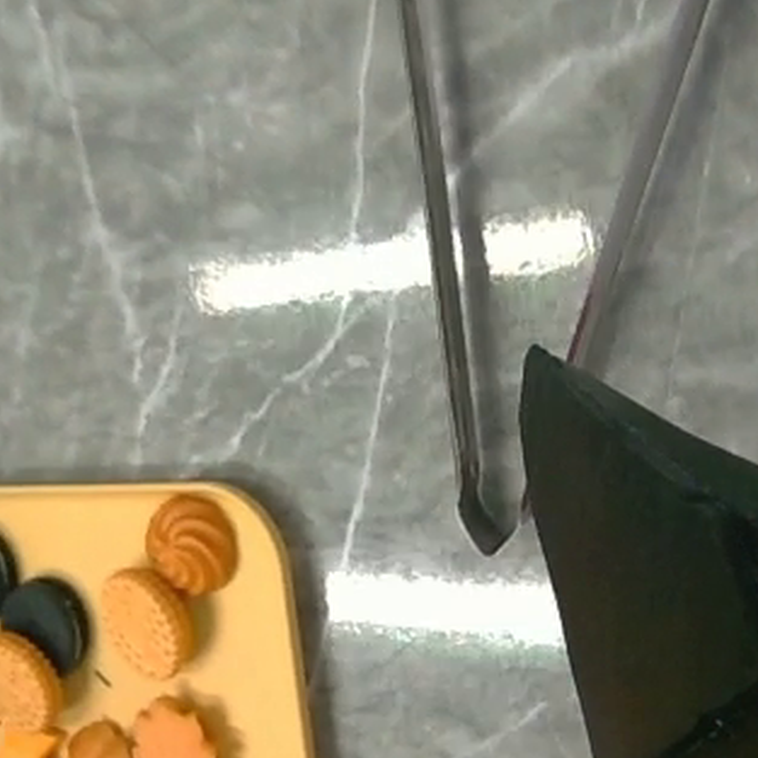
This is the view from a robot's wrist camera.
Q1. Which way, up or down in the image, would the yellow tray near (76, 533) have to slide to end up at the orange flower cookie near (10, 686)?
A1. down

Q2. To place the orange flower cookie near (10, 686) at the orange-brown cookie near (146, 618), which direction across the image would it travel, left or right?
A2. right

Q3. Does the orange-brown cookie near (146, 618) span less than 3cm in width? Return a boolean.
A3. false

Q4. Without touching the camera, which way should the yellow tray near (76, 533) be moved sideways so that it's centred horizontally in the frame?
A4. right

